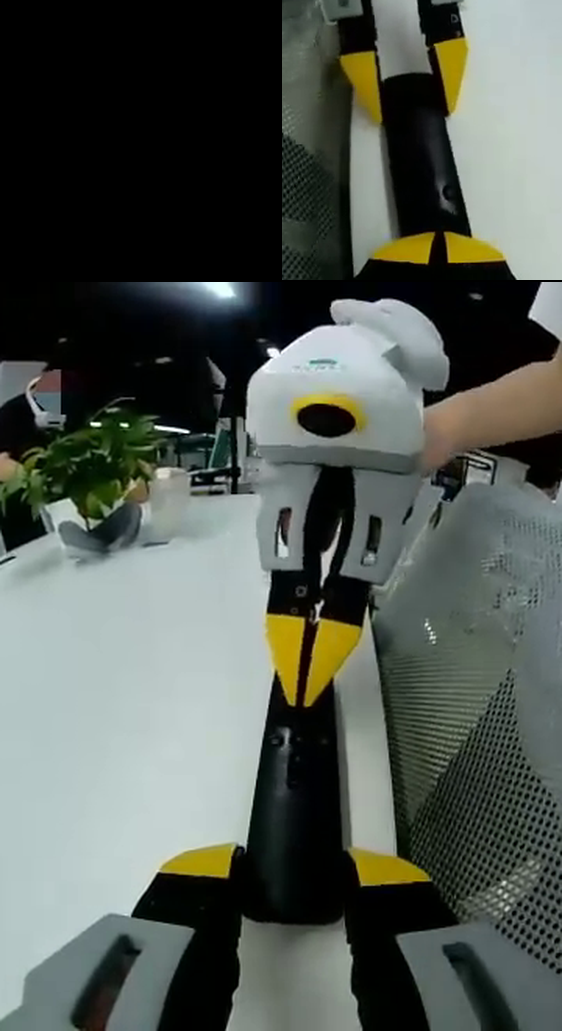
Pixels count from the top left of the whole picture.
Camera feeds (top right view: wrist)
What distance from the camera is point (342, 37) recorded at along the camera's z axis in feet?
0.455

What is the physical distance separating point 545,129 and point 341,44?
0.145 meters

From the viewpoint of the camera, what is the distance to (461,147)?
166 mm

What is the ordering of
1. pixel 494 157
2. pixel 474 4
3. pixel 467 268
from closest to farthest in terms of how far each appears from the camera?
pixel 467 268
pixel 494 157
pixel 474 4

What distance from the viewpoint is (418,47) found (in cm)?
20.1

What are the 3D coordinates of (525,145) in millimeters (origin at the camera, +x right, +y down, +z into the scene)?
(69, 5, 165)

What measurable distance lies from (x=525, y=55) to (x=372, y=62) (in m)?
0.128

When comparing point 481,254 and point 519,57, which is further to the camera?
point 519,57

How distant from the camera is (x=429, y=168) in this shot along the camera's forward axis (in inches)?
5.66

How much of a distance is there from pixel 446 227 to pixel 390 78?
102 millimetres

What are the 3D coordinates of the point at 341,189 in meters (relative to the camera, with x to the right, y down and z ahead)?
(-0.052, 0.033, 0.163)

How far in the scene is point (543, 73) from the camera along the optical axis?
187mm

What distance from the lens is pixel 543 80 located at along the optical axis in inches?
7.27

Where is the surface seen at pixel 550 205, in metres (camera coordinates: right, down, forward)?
(0.080, 0.043, 0.147)

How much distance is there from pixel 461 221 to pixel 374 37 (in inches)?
4.57

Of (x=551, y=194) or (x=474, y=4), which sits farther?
(x=474, y=4)

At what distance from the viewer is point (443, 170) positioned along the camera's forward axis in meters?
0.144

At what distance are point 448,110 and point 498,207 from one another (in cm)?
6.9

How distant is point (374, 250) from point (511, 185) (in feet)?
0.299

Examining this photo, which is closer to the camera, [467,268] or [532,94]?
[467,268]

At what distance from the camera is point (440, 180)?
0.464 ft

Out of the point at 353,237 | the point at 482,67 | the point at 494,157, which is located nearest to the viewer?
the point at 353,237

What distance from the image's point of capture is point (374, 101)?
0.159 m
